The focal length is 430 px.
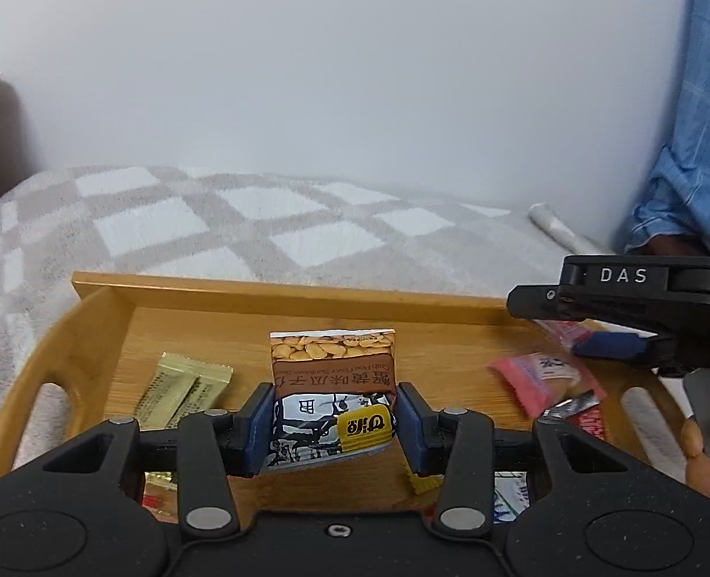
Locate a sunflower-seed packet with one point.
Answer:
[333,386]

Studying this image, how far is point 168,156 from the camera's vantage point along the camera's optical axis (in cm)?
49.8

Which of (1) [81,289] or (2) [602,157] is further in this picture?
(2) [602,157]

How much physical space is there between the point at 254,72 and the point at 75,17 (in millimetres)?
247

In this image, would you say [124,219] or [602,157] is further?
[602,157]

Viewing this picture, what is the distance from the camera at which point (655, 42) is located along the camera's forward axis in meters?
0.444

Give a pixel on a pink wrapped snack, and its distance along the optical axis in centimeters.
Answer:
[538, 380], 23.5 centimeters

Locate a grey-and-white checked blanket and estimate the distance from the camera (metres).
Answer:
(167,222), 0.354 metres

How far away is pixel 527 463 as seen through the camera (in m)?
0.092

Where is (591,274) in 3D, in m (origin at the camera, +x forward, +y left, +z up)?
(0.167, -0.101, 0.006)

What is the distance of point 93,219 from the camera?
0.340m

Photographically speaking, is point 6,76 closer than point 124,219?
No

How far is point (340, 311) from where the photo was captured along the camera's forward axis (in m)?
0.270

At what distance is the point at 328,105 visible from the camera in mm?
489

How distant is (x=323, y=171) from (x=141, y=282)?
0.347 metres

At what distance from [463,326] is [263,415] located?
200mm

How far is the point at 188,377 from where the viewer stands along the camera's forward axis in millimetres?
200

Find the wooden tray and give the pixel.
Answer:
(51,351)

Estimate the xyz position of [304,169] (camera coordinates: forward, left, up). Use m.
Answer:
(0.537, 0.064, 0.152)

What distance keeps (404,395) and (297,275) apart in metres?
0.205

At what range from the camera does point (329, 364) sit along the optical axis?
0.454ft
